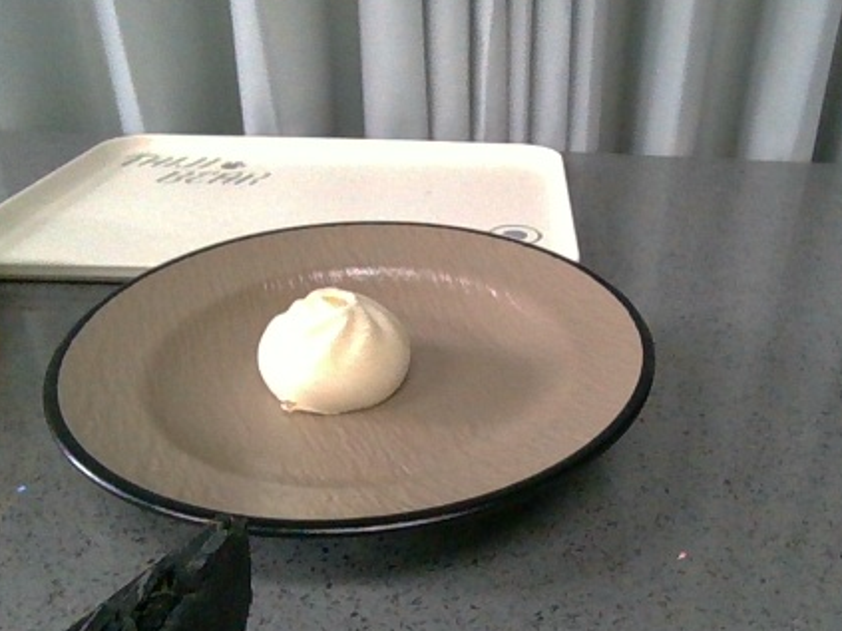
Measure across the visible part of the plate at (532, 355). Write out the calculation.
Actual size ≈ 21.0 cm
Edges: (46, 378), (651, 378)
Size in the image = 651 − 46 = 605 px
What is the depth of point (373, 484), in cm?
25.5
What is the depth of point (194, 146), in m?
0.675
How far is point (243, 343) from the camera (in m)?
0.335
